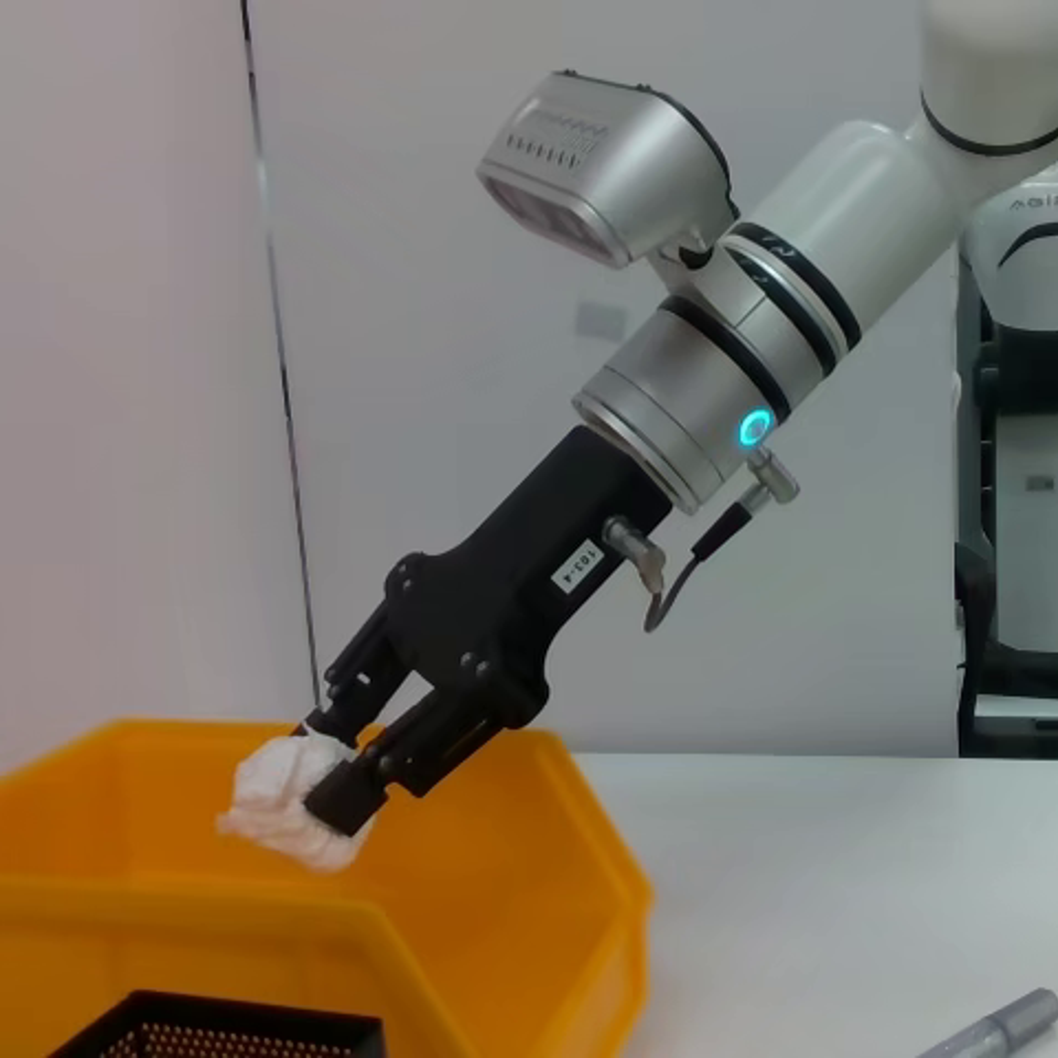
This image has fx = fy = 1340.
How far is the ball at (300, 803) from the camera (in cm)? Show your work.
Real size ~ 4.0 cm
Opposite edges: (280, 853), (327, 737)
Size in pixels = sqrt((327 - 280)**2 + (853 - 737)**2) = 125 px
Distance = focal length * real size / size in pixels = 1340 * 4.0 / 125 = 42.9 cm
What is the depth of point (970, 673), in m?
1.836
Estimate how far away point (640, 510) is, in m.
0.458
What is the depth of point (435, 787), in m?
0.494
